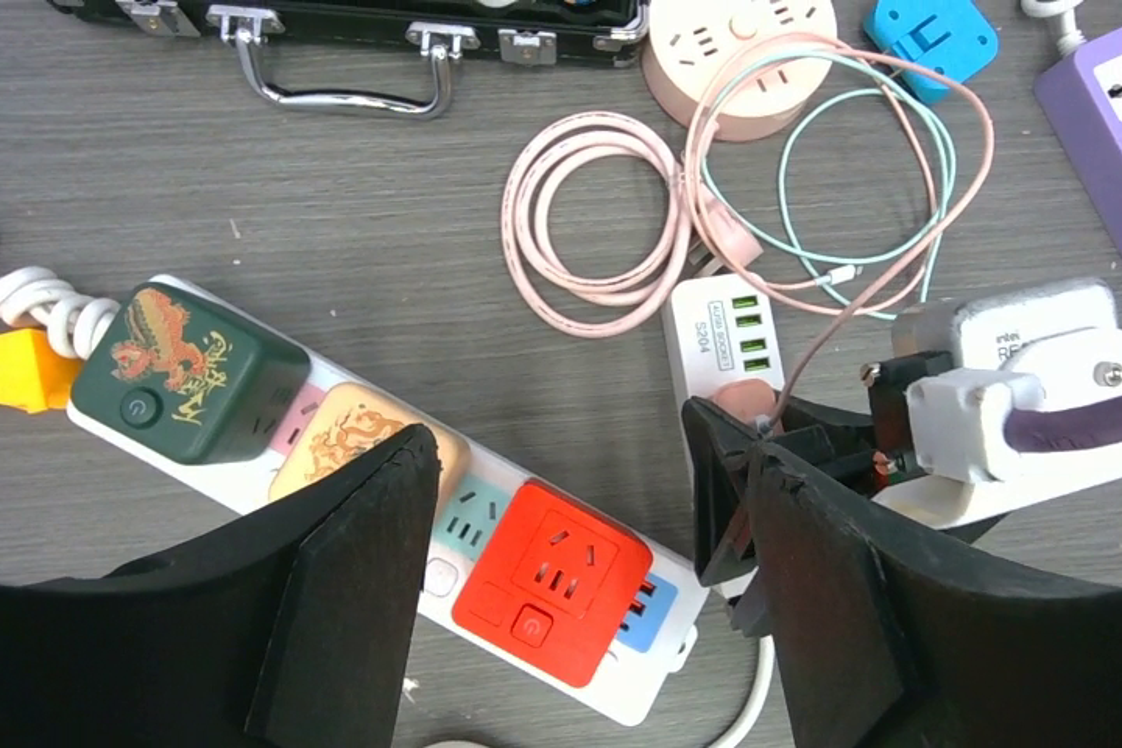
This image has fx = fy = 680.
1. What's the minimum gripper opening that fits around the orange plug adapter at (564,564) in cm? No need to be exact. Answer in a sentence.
The orange plug adapter at (564,564) has a width of 6 centimeters.
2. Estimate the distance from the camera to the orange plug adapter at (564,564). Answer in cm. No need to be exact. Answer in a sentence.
The camera is separated from the orange plug adapter at (564,564) by 25 centimeters.
